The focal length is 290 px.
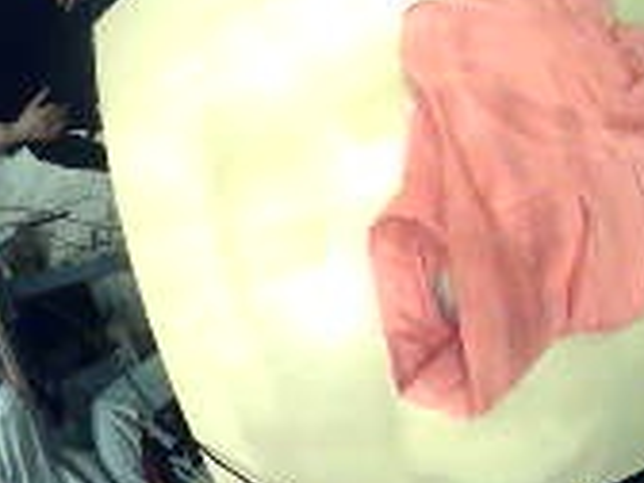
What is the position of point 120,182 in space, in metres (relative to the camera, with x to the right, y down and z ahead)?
(-0.246, -0.082, 0.302)

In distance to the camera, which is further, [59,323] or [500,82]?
[59,323]

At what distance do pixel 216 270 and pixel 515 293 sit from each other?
25.2 centimetres

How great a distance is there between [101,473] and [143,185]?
1.053 m

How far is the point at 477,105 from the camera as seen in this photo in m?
0.175

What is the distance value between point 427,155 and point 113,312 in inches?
75.42

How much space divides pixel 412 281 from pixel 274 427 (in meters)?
0.223

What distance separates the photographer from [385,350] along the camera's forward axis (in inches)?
9.31

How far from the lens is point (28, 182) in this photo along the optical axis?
1618 millimetres

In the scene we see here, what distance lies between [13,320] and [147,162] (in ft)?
6.466

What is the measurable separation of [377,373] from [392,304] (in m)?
0.075

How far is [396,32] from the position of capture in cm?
20.5

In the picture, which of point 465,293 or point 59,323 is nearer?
point 465,293

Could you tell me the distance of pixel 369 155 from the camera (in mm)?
224

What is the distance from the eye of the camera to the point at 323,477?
0.268m

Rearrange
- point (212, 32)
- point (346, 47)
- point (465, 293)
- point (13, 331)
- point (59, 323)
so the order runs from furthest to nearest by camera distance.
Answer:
point (59, 323)
point (13, 331)
point (212, 32)
point (346, 47)
point (465, 293)

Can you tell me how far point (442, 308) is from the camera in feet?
0.717

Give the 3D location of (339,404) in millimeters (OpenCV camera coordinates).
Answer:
(21, 157, 253)

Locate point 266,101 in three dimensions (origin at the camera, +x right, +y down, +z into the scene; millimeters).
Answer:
(-46, -126, 241)

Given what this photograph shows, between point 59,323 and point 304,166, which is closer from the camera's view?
point 304,166

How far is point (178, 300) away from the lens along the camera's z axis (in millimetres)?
295

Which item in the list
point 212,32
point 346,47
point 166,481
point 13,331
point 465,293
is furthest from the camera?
point 13,331

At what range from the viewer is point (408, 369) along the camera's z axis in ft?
0.585
